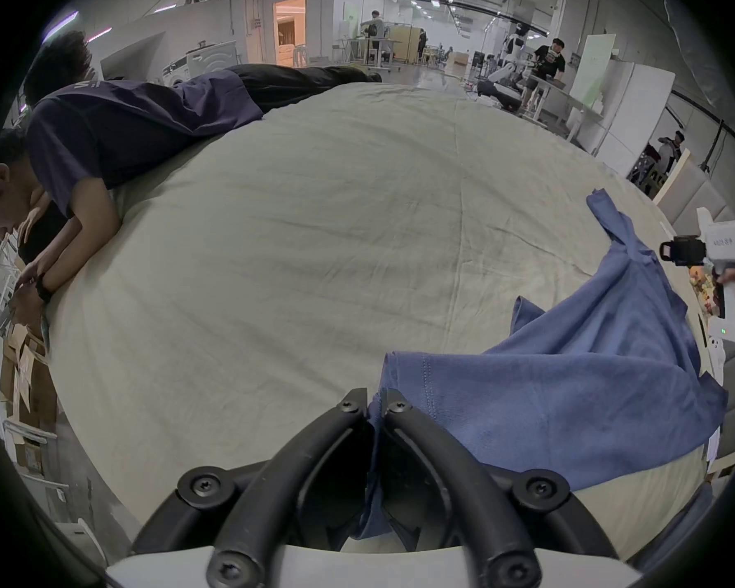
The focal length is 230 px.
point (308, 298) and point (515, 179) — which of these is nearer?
point (308, 298)

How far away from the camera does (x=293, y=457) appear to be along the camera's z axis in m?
0.06

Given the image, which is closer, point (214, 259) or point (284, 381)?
point (284, 381)

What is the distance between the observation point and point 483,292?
178 millimetres

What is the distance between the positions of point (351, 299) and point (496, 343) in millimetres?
114

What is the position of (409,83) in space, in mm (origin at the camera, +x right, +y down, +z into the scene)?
(654, -3445, 2764)

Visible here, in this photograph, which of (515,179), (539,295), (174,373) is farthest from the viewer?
(515,179)

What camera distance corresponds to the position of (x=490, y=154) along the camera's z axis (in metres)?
0.32

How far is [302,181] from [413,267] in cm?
16.6

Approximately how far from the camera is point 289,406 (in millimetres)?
133

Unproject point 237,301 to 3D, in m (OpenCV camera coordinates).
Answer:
(-0.102, 0.007, 0.167)

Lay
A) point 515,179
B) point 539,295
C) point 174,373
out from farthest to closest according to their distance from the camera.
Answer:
1. point 515,179
2. point 539,295
3. point 174,373

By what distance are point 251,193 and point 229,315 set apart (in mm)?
154

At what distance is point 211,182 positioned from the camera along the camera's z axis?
253 mm

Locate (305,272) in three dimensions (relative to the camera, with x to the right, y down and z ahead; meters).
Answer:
(-0.049, -0.017, 0.182)

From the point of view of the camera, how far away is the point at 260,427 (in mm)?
124

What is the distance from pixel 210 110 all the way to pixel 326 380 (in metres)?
0.56

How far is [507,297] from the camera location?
17.7 centimetres

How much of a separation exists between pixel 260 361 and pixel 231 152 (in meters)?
0.35

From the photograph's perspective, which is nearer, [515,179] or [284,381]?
[284,381]

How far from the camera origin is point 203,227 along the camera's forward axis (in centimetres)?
20.9

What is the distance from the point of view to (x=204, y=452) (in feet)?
0.36

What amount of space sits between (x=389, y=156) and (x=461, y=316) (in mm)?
236
